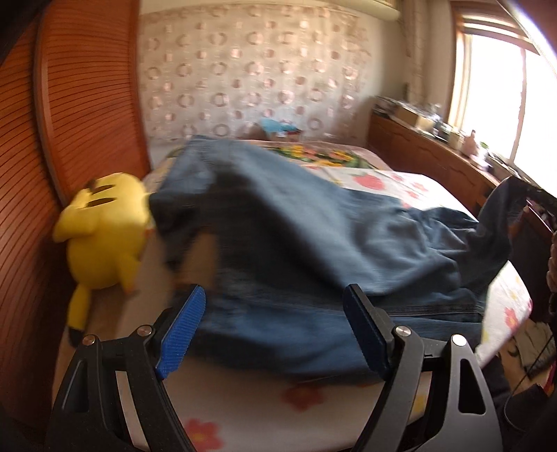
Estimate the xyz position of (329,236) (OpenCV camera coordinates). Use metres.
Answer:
(0.048, 0.002, 0.177)

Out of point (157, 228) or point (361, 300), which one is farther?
point (157, 228)

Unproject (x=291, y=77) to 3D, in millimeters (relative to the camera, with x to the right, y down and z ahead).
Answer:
(172, -1426, 1569)

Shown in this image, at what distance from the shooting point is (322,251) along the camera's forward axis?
15.8 centimetres

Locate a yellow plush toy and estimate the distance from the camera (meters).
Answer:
(101, 236), 0.344 meters

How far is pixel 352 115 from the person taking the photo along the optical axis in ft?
6.069

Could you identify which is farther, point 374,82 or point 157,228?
point 374,82

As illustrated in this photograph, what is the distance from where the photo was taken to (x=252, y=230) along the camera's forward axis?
152mm

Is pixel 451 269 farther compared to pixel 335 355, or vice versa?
pixel 451 269

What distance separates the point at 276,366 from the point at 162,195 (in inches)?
8.05

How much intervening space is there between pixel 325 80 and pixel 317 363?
2175mm

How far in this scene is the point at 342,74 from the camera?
1.551 metres

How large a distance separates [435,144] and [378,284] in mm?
1651

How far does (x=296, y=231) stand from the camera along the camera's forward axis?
15.2cm

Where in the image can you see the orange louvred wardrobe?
(69, 121)

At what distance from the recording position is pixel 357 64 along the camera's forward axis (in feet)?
4.848

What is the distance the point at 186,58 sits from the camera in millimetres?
1289

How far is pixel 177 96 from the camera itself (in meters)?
1.513

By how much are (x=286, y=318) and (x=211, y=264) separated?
0.239ft
